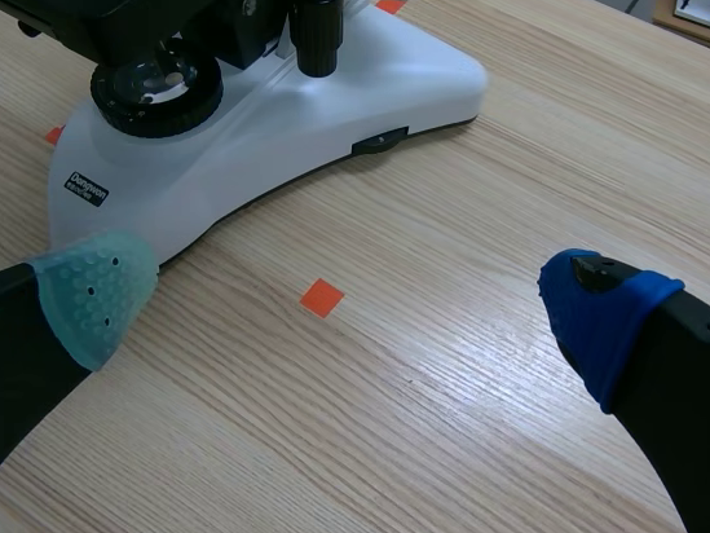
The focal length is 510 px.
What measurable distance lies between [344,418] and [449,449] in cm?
5.7

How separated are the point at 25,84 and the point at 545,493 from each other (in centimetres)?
43.4

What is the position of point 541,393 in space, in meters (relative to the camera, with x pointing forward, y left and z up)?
(0.279, -0.104, -0.072)

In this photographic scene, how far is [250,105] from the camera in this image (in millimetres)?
283

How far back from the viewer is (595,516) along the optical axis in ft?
0.823

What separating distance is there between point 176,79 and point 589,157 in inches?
11.20

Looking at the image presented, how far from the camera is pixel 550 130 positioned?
1.227 ft

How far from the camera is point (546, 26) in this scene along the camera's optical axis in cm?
43.1

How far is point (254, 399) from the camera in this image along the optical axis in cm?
27.4

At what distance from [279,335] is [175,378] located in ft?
0.195

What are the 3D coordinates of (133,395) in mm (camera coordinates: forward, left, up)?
(273, 116, -68)

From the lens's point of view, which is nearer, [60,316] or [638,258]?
[60,316]

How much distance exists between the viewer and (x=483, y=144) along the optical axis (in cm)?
36.5

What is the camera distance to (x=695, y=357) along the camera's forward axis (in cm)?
7.3

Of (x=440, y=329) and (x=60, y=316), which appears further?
(x=440, y=329)

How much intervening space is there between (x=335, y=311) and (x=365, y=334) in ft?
0.074

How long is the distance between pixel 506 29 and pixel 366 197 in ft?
0.727

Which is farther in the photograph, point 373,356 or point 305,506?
point 373,356

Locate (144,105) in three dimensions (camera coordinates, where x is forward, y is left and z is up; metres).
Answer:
(0.256, 0.105, 0.081)

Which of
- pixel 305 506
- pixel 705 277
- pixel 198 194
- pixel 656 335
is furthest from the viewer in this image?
pixel 705 277

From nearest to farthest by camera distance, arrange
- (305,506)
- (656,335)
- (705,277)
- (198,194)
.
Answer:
(656,335) → (305,506) → (198,194) → (705,277)

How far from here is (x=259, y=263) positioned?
12.28 inches

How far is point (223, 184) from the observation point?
0.937 feet
